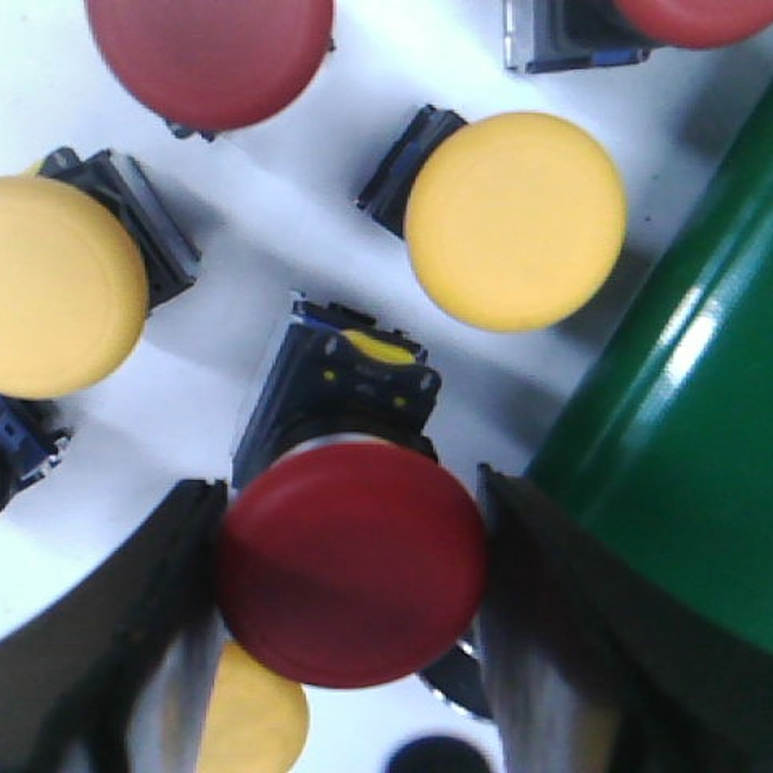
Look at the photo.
Q: Which side of the photo is the yellow button at [516, 208] not on, right or left?
A: left
Q: Suppose the robot picks up the yellow button at [516, 208], then the glossy round yellow push-button at [258, 715]. Which way does its hand move between the picks, right or left?
A: left
Q: Would the glossy round yellow push-button at [258, 715] be right of centre in a horizontally flipped copy of this image?
A: yes
